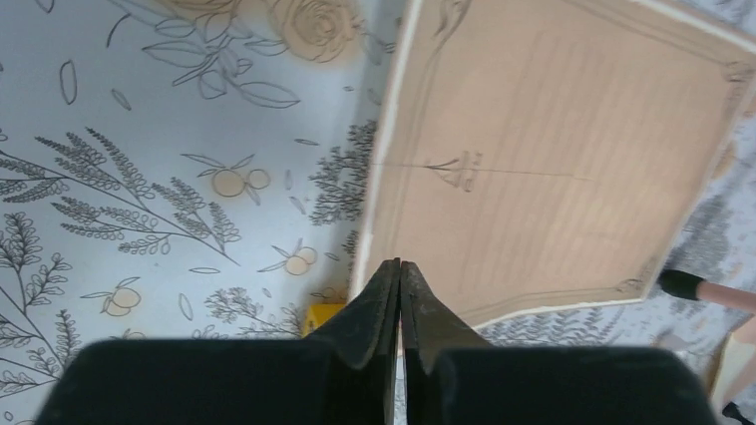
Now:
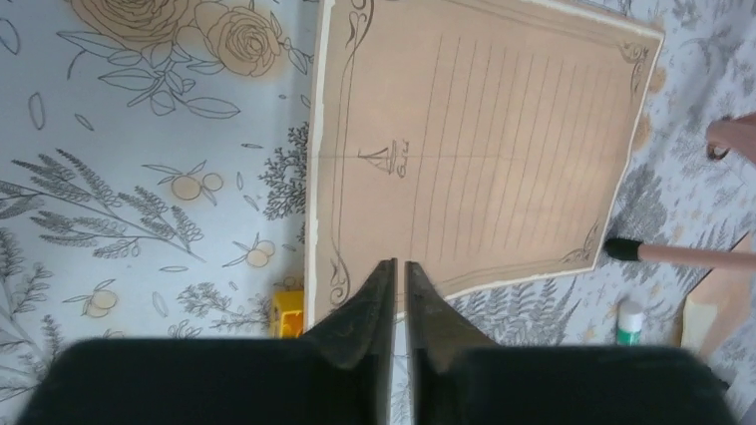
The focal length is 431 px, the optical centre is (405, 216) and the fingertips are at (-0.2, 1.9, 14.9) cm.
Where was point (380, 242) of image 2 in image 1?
[433, 261]
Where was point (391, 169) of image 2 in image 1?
[458, 182]
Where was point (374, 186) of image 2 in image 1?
[437, 200]
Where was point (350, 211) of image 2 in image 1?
[407, 226]
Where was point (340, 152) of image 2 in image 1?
[407, 160]
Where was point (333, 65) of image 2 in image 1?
[415, 60]
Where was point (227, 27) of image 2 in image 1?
[297, 1]
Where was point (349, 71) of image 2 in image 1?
[432, 68]
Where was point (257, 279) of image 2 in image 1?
[293, 288]
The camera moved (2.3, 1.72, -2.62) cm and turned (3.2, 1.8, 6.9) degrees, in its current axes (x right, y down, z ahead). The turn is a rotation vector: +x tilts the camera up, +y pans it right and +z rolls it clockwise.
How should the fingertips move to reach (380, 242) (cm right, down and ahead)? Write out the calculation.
Match in image 1: (433, 261)
Lens distortion: small
Corrected for the turn = (433, 261) rotated by (-3.2, -1.8, -6.9) degrees = (426, 282)
Shift in x = 426 − 380 = 46 px
Pixels from centre = 426 − 405 = 21 px
Depth = (focal length × move right − pixels from centre × move ahead) / shift = (431 × 2.3 − 21 × (-2.62)) / 46 = (991.3 − (-55.02)) / 46 = 1046.32 / 46 = 22.7 cm
Right of the camera = (x − centre x) × depth / focal length = (380 − 405) × 22.7 / 431 = -1.3 cm
Down from the camera = (y − centre y) × depth / focal length = (242 − 216) × 22.7 / 431 = 1.4 cm
From the fingertips = (right, down, depth) − fingertips = (-1.3, 1.4, 22.7) − (-0.2, 1.9, 14.9) = (-1.1, -0.5, 7.8) cm
Between the fingers? no
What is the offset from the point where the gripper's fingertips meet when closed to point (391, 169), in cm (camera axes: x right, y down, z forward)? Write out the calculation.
Match in image 1: (458, 182)
Lens distortion: small
Corrected for the turn = (458, 182) rotated by (-3.2, -1.8, -6.9) degrees = (441, 201)
Shift in x = 441 − 391 = 50 px
Pixels from centre = 441 − 405 = 36 px
Depth = (focal length × move right − pixels from centre × move ahead) / shift = (431 × 2.3 − 36 × (-2.62)) / 50 = (991.3 − (-94.32)) / 50 = 1085.62 / 50 = 21.7 cm
Right of the camera = (x − centre x) × depth / focal length = (391 − 405) × 21.7 / 431 = -0.7 cm
Down from the camera = (y − centre y) × depth / focal length = (169 − 216) × 21.7 / 431 = -2.4 cm
From the fingertips = (right, down, depth) − fingertips = (-0.7, -2.4, 21.7) − (-0.2, 1.9, 14.9) = (-0.5, -4.3, 6.8) cm
Between the fingers? no
